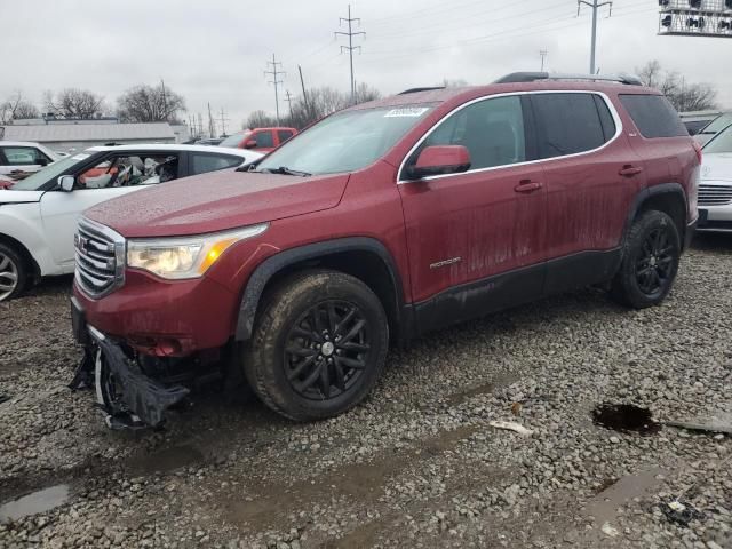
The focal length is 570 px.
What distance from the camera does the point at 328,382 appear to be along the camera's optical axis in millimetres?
3256

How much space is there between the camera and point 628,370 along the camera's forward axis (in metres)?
3.86

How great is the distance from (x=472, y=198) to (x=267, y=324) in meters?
1.55

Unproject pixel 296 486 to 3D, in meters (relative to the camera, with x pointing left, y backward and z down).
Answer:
(0.33, -2.73, 1.01)

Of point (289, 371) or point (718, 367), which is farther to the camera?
point (718, 367)

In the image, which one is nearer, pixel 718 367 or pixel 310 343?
pixel 310 343

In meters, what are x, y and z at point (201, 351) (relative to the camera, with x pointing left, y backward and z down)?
(0.86, -3.00, 0.41)

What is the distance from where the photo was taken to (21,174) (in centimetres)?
978

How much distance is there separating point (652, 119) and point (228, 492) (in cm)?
451

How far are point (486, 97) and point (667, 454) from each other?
245 cm

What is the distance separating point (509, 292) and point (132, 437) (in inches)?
100

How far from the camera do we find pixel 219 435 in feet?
10.5

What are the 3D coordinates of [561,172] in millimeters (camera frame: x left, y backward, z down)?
(-1390, -4082, -730)

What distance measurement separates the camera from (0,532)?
96.6 inches

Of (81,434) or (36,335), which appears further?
(36,335)

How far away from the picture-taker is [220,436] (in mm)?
3184

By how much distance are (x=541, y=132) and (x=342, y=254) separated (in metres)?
1.86

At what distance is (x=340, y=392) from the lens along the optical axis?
331 cm

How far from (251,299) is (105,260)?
792 mm

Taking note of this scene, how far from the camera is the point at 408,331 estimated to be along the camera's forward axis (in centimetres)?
353

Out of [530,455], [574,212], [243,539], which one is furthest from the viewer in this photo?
[574,212]

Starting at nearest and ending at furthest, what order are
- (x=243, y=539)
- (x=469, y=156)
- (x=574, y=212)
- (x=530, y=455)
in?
(x=243, y=539) < (x=530, y=455) < (x=469, y=156) < (x=574, y=212)

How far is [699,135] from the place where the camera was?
922 cm
